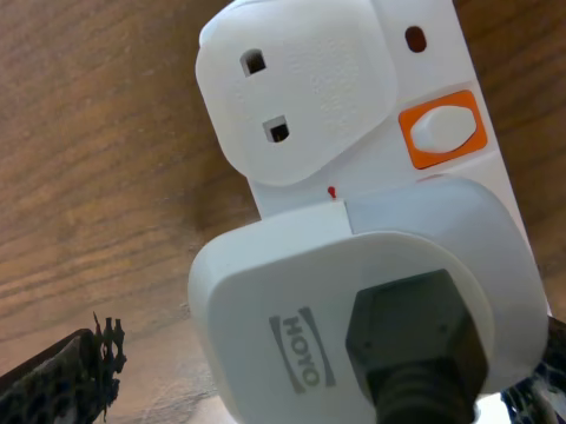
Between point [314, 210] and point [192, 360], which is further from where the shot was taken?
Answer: point [192, 360]
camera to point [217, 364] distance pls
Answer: approximately 7.9 centimeters
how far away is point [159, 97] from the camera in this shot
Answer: approximately 13.4 centimeters
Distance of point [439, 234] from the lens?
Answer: approximately 6.7 centimeters
